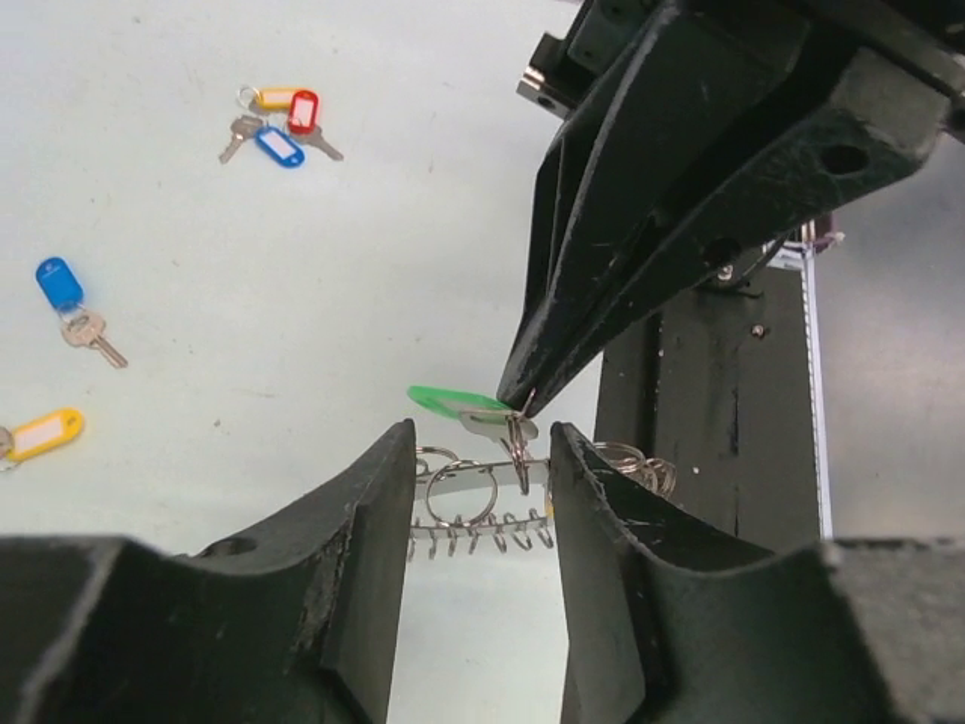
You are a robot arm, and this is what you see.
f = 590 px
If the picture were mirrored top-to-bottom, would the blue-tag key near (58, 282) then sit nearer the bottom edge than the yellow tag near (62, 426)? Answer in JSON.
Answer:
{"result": "yes"}
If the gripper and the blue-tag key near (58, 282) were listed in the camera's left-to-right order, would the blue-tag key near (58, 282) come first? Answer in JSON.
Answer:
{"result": "yes"}
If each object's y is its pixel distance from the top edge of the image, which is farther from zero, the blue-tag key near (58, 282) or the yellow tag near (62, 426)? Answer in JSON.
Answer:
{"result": "the yellow tag"}
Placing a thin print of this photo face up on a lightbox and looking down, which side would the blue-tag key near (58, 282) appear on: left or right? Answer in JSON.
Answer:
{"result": "left"}
